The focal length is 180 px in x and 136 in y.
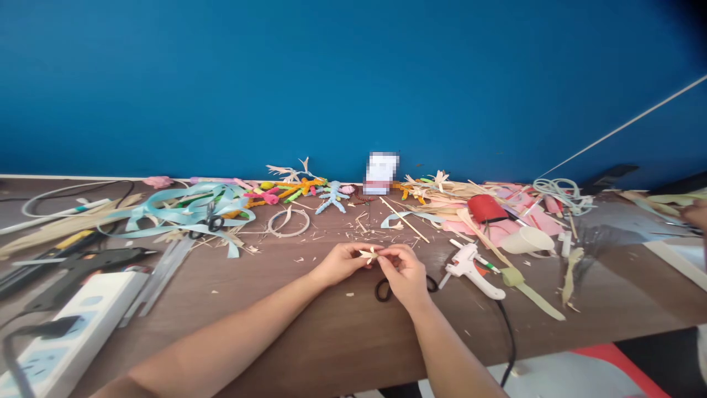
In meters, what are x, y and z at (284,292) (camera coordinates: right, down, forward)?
(-0.112, 0.185, 0.259)

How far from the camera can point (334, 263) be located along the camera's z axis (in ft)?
0.94

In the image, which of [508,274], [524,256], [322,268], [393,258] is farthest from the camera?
[524,256]

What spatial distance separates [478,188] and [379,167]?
0.32m

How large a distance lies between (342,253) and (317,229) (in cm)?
12.6

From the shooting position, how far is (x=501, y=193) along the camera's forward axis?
1.907 feet

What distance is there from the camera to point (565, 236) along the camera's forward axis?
49.0cm

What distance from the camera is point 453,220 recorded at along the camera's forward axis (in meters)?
0.47

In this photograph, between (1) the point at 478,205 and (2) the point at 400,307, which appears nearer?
(2) the point at 400,307

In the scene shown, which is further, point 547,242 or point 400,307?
point 547,242

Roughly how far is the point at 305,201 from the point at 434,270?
36.1 cm

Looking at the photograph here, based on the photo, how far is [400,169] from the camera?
49.6 cm

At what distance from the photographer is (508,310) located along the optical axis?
1.119 ft

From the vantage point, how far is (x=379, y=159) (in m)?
0.47

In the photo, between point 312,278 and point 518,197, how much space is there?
67.5cm

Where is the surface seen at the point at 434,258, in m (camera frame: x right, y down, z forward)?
(0.158, 0.180, 0.391)

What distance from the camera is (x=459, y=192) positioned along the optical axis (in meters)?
0.53

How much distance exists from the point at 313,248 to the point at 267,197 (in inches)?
7.54

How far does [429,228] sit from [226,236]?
0.44 m

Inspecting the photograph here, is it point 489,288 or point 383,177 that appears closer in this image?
point 489,288

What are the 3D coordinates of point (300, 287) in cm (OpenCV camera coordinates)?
(-9.1, 18.0, 26.4)

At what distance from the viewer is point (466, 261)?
0.37 meters

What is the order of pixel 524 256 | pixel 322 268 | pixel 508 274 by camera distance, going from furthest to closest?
1. pixel 524 256
2. pixel 508 274
3. pixel 322 268
